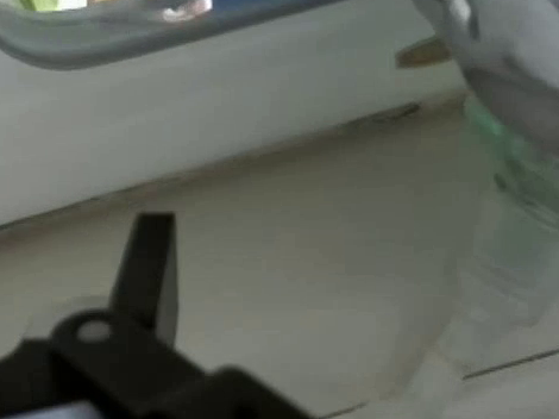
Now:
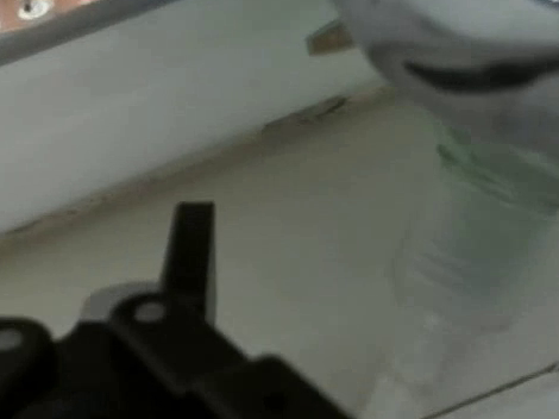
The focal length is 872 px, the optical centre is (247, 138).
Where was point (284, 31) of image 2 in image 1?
[379, 46]
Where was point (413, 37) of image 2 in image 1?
[514, 80]
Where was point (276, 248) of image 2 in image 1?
[351, 226]
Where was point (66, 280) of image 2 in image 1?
hidden
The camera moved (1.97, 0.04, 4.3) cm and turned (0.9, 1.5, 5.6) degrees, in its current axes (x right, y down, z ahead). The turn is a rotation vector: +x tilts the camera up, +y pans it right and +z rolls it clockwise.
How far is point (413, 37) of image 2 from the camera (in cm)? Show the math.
Match in image 1: (514, 80)
Lens distortion: small
Without the rotation = (514, 80) rotated by (-0.9, -1.5, -5.6) degrees = (483, 70)
Disparity in x = 483 - 413 = 70 px
Pixels from centre = 483 - 247 = 236 px
Depth = (focal length * move right - pixels from centre * move ahead) / disparity = (872 * 1.97 - 236 * 4.3) / 70 = (1717.84 - 1014.8) / 70 = 703.04 / 70 = 10.0 cm
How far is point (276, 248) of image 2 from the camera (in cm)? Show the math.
Match in image 1: (351, 226)
Lens distortion: small
Without the rotation = (351, 226) rotated by (-0.9, -1.5, -5.6) degrees = (337, 230)
Disparity in x = 337 - 276 = 61 px
Pixels from centre = 337 - 247 = 90 px
Depth = (focal length * move right - pixels from centre * move ahead) / disparity = (872 * 1.97 - 90 * 4.3) / 61 = (1717.84 - 387) / 61 = 1330.84 / 61 = 21.8 cm
